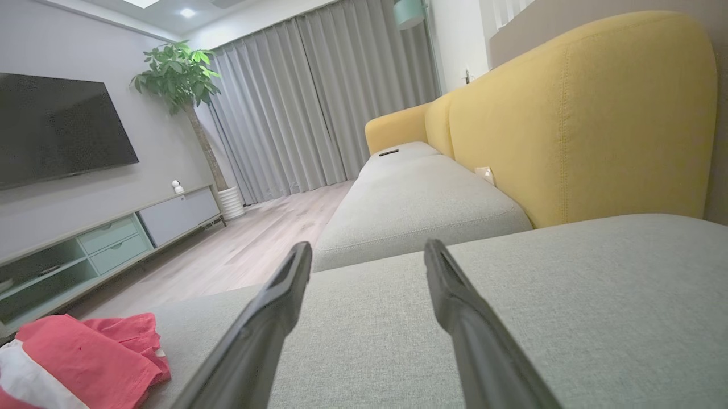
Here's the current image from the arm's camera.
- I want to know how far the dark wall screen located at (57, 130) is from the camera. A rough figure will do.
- 1.88 meters
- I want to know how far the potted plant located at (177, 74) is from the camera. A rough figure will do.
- 2.84 meters
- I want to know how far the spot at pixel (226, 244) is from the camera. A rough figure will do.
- 2.37 meters
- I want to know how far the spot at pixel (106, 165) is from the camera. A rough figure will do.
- 2.20 meters
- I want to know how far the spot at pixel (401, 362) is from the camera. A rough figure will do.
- 0.26 meters
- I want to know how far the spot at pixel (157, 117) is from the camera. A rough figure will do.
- 2.91 meters
